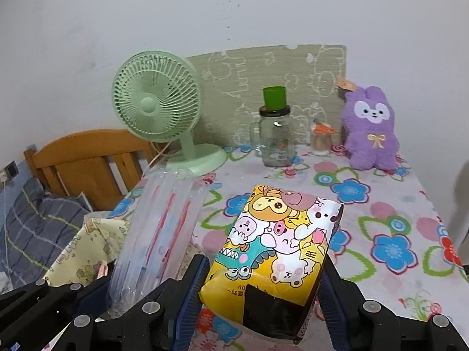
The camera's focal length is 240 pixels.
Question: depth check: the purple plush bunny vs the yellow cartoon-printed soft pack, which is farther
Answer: Looks like the purple plush bunny.

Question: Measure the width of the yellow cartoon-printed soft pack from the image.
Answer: Maybe 46 mm.

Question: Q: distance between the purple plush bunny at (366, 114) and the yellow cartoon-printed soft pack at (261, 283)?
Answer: About 538 mm apart.

